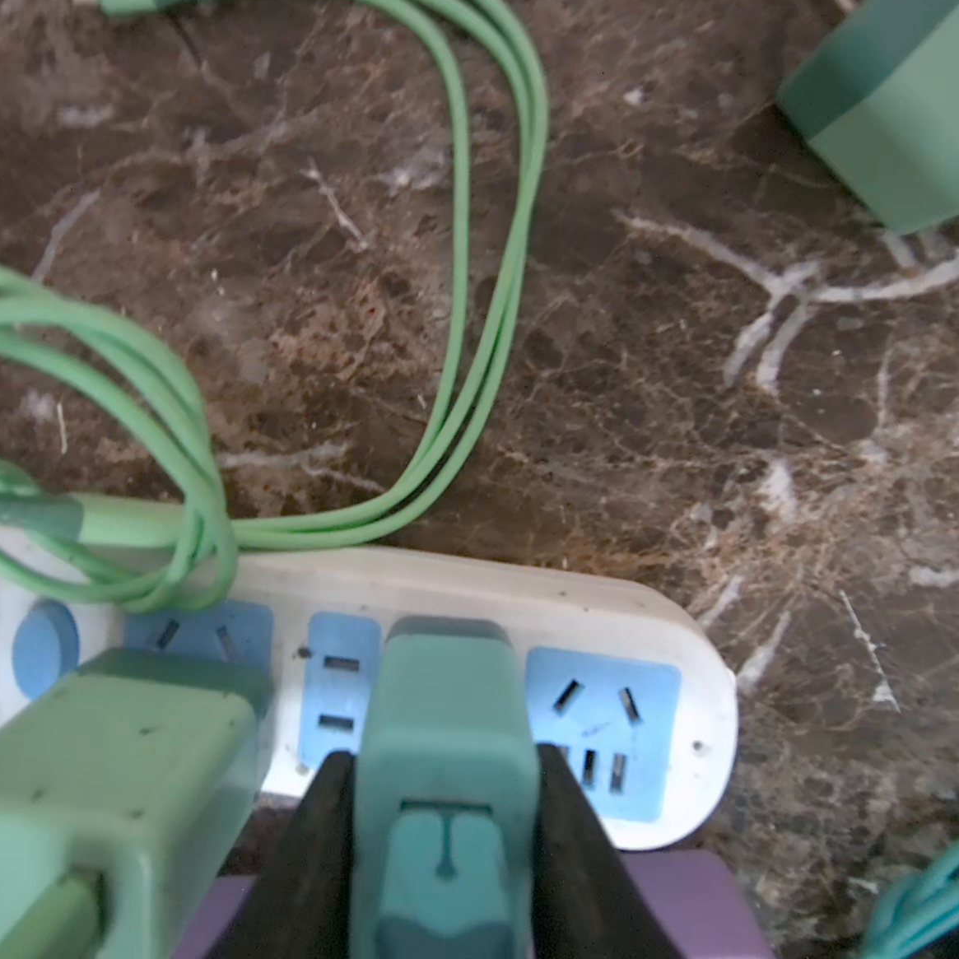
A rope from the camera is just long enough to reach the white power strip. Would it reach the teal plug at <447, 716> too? Yes.
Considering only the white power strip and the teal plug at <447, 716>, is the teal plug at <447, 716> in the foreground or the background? The foreground.
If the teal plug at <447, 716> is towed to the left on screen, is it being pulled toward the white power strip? No.
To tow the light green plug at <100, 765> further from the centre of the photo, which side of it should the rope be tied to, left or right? Left.
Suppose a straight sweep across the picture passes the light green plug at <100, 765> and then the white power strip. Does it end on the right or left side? Right.
